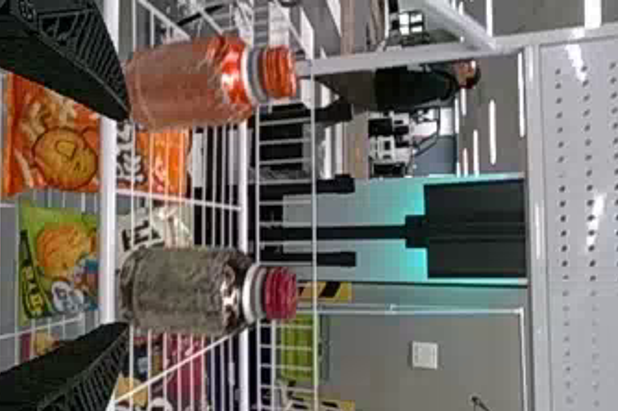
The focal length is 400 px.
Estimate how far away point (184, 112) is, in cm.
29.7
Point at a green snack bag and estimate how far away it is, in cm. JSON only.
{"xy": [58, 232], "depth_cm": 50.2}
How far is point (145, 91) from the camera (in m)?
0.298
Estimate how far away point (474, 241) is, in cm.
130.1
